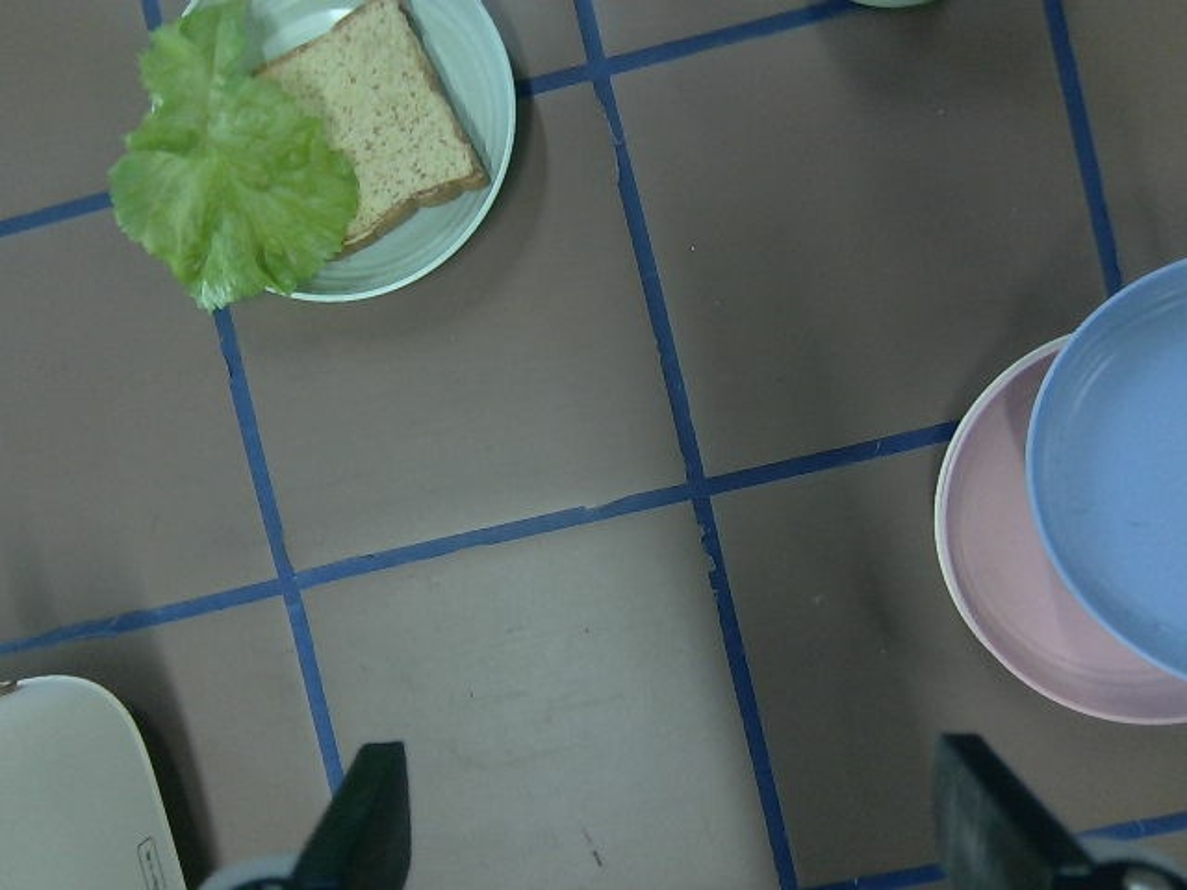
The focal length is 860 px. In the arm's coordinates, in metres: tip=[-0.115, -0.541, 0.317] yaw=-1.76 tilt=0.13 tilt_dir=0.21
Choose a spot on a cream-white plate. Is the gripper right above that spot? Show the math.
Cream-white plate: at (459, 36)
Where the gripper would land: (657, 555)
Error right in the picture ≈ -0.101 m
Error up in the picture ≈ 0.289 m
Picture right, in the arm's axes = (cos(yaw), sin(yaw)) = (cos(-1.76), sin(-1.76)) = (-0.188, -0.982)
Picture up, in the arm's axes = (-sin(yaw), cos(yaw)) = (0.982, -0.188)
Move = error right × picture right + error up × picture up = -0.101 × (-0.188, -0.982) + 0.289 × (0.982, -0.188) = (0.303, 0.045) m
Goal = tip + move = (-0.115, -0.541) + (0.303, 0.045) = (0.188, -0.496) m
Length of the move = √(0.303² + 0.045²) = 0.306 m
Lined up (within 0.02 m)? 0.306 ≥ 0.02, so no
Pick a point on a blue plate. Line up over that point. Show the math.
Blue plate: at (1106, 444)
Where the gripper would land: (657, 555)
Error right in the picture ≈ 0.241 m
Error up in the picture ≈ 0.057 m
Picture right, in the arm's axes = (cos(yaw), sin(yaw)) = (cos(-1.76), sin(-1.76)) = (-0.188, -0.982)
Picture up, in the arm's axes = (-sin(yaw), cos(yaw)) = (0.982, -0.188)
Move = error right × picture right + error up × picture up = 0.241 × (-0.188, -0.982) + 0.057 × (0.982, -0.188) = (0.011, -0.247) m
Goal = tip + move = (-0.115, -0.541) + (0.011, -0.247) = (-0.104, -0.788) m
Length of the move = √(0.011² + (-0.247)²) = 0.247 m
Lined up to begin with (within 0.02 m)? 0.247 ≥ 0.02, so no
